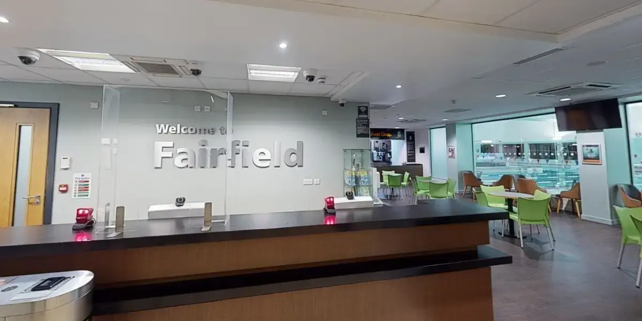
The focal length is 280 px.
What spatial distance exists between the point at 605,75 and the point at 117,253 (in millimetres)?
6407

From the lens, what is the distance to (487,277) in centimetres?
225

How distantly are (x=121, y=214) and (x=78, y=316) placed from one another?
650 millimetres

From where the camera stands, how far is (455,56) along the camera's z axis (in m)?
2.97

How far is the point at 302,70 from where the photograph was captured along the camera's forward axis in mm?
3742

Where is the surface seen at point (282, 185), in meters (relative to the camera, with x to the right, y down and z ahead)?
(-0.70, 0.45, 5.01)

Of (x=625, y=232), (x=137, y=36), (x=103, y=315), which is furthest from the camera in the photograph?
(x=625, y=232)

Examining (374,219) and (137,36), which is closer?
(374,219)

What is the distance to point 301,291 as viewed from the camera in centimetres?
186

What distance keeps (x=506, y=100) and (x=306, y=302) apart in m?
6.46

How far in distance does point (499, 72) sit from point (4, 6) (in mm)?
5216

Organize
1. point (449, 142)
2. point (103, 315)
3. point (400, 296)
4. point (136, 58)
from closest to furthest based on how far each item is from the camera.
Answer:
point (103, 315), point (400, 296), point (136, 58), point (449, 142)

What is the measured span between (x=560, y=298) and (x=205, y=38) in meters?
4.63

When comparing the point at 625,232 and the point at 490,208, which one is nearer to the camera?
the point at 490,208

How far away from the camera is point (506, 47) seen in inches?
107

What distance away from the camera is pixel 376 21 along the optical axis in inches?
87.1

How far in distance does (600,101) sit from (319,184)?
6522 mm

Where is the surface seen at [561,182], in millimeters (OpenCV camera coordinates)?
(7281, 672, 8422)

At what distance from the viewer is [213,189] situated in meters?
4.33

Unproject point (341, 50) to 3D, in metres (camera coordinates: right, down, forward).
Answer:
(0.20, -1.10, 2.77)

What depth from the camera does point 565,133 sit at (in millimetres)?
8070

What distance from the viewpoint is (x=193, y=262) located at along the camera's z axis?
5.58 feet

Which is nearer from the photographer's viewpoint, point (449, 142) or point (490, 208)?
point (490, 208)
